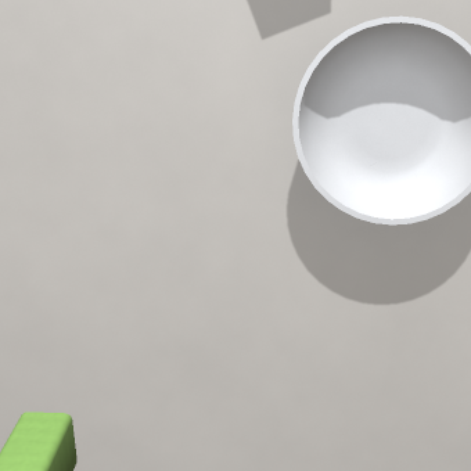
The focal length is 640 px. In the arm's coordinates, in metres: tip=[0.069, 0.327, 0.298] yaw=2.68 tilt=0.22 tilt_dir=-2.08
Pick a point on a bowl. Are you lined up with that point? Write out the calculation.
Bowl: at (396, 121)
Spot straight below the gripper: (299, 190)
Gap right in the picture ≈ 0.050 m
Gap up in the picture ≈ 0.038 m
Picture right, in the arm's axes = (cos(yaw), sin(yaw)) = (cos(2.68), sin(2.68)) = (-0.895, 0.445)
Picture up, in the arm's axes = (-sin(yaw), cos(yaw)) = (-0.445, -0.895)
Move = gap right × picture right + gap up × picture up = 0.050 × (-0.895, 0.445) + 0.038 × (-0.445, -0.895) = (-0.062, -0.012) m
Target = tip + move = (0.069, 0.327) + (-0.062, -0.012) = (0.007, 0.315) m
Distance to move = √((-0.062)² + (-0.012)²) = 0.063 m
Lined up (within 0.02 m)? 0.063 ≥ 0.02, so no
